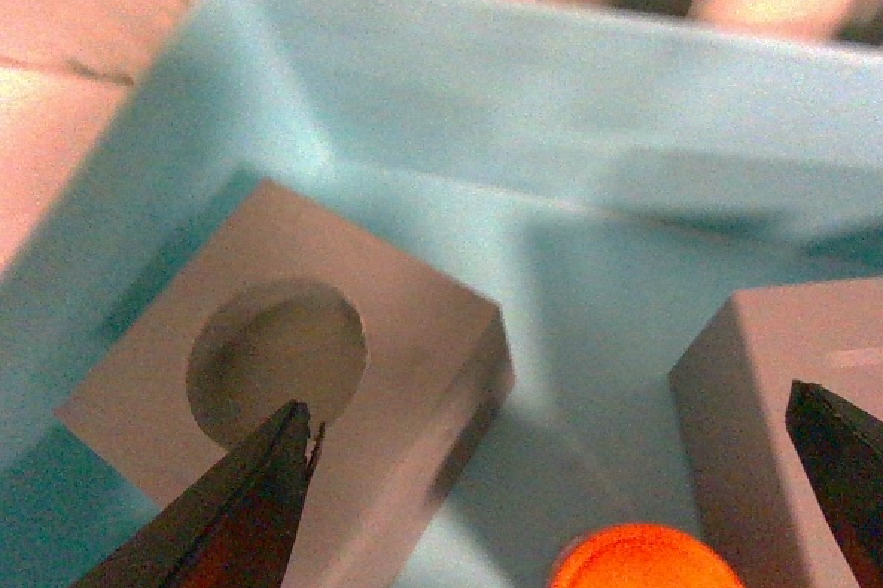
Sideways move to line up with the orange cylinder, please.
Options: 3.3 cm to the right | 3.3 cm to the left
3.3 cm to the right
My hand camera: how far up or down to the orange cylinder from my aim?
Options: 6.3 cm down | 6.3 cm up
6.3 cm down
How far in the gripper's pointing direction does the orange cylinder lie beyond the fingertips? (Unit: centimeters)
0.8 cm.
